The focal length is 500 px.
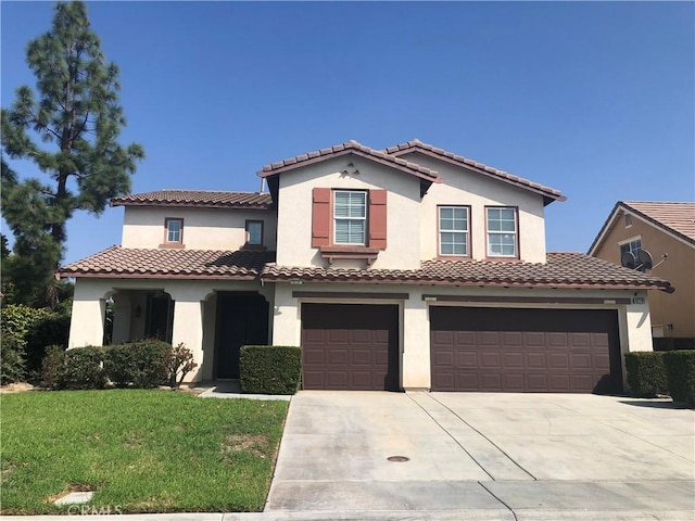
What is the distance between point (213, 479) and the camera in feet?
19.2

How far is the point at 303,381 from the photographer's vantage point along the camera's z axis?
13758 mm

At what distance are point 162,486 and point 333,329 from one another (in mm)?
8740

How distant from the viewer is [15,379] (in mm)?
14008

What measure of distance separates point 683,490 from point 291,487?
15.8ft

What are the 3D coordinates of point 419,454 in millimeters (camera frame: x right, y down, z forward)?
(1078, 2892, 7516)

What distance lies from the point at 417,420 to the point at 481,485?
12.4ft

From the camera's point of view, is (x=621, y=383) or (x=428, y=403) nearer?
(x=428, y=403)

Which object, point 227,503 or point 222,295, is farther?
point 222,295

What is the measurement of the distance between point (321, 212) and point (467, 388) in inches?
252

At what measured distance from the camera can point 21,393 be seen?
12047 millimetres

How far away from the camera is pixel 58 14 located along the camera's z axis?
21.2 m

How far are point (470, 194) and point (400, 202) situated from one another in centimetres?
312

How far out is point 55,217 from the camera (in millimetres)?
18734

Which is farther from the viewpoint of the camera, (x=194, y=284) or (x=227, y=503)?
(x=194, y=284)

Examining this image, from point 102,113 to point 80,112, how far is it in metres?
0.83

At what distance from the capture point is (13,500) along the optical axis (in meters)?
5.13

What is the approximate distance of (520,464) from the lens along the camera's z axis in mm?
7125

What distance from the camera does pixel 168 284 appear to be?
1445 cm

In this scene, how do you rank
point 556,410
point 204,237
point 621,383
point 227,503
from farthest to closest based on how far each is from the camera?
1. point 204,237
2. point 621,383
3. point 556,410
4. point 227,503

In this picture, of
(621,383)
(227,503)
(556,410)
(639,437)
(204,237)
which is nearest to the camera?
(227,503)

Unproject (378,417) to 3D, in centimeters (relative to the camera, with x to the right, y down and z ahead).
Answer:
(62, 315, 1011)

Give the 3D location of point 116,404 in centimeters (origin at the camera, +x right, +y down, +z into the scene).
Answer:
(-466, 291, 1017)
